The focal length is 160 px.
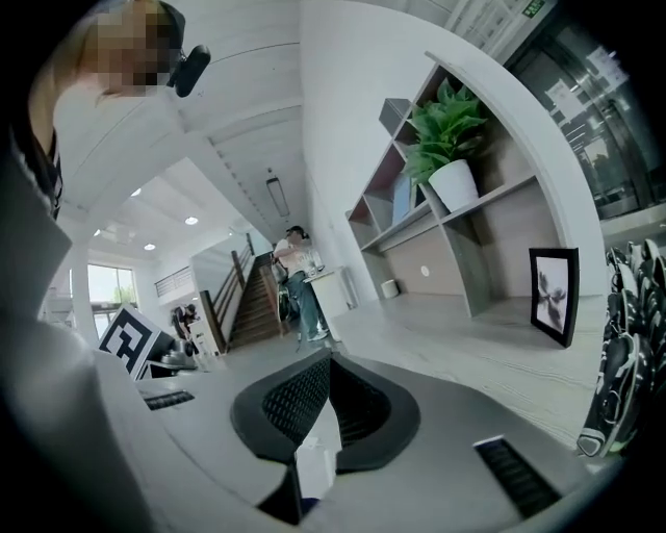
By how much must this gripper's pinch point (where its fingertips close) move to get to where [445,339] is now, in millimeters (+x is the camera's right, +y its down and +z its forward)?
(280, 125, 200)

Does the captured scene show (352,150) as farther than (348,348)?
Yes

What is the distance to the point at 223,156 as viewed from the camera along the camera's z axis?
157.6cm

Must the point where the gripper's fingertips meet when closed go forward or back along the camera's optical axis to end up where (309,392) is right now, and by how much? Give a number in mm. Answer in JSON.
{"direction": "back", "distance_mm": 25}

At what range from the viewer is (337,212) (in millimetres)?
1626

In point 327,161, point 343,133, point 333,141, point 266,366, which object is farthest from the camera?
point 266,366

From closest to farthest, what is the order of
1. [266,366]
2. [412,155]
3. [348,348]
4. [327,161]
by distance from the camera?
[412,155]
[348,348]
[327,161]
[266,366]

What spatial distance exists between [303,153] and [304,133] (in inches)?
17.90

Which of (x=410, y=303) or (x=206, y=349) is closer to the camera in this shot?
(x=410, y=303)

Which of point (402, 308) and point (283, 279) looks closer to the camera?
point (402, 308)

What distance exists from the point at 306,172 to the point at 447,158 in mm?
2606

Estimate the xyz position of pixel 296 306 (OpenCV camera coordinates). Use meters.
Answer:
(-0.475, 0.539, 1.999)

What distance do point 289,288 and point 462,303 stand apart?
1804 millimetres

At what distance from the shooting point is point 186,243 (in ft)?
10.754

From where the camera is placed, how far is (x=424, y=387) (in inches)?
7.66

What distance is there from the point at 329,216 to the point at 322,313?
1.286m

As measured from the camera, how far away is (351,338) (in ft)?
1.802

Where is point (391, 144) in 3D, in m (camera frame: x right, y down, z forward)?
(0.178, -0.364, 0.383)

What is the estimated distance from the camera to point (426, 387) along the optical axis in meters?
0.193

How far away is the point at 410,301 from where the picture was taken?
68.4 centimetres

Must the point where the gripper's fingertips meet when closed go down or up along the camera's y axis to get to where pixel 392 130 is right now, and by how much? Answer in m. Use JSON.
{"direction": "up", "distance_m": 0.468}

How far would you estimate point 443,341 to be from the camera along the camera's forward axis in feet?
0.999

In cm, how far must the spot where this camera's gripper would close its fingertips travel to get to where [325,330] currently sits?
203.9

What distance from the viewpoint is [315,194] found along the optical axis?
7.433 feet

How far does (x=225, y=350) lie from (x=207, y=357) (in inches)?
19.32

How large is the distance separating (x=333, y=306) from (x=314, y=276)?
380 millimetres

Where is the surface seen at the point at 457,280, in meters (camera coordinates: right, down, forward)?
(0.462, 0.055, 0.487)
